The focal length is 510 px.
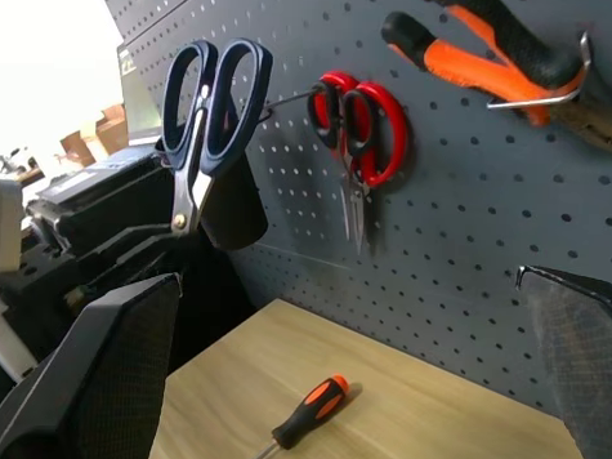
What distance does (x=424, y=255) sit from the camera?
0.404 meters

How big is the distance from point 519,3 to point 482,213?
0.432ft

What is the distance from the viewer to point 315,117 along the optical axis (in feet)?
1.279

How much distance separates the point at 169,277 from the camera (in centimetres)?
10.1

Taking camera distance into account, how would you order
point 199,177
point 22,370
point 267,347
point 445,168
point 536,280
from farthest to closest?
point 267,347 > point 445,168 > point 199,177 > point 22,370 > point 536,280

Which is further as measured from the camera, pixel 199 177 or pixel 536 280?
pixel 199 177

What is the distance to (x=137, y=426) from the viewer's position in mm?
78

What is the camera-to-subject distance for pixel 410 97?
32.8 centimetres

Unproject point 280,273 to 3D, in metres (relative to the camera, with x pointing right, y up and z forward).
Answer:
(-0.034, -0.058, 0.662)

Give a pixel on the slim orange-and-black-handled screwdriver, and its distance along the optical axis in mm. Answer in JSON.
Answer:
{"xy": [276, 440], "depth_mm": 461}

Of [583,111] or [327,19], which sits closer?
[583,111]

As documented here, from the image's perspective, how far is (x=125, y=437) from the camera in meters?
0.074

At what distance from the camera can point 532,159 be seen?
28.3 cm

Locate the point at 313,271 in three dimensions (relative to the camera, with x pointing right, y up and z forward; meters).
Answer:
(0.009, -0.048, 0.578)

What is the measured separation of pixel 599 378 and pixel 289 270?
0.557 m

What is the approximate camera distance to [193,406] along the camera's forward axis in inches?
22.05

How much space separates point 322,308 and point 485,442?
0.878 feet

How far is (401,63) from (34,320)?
24.9cm
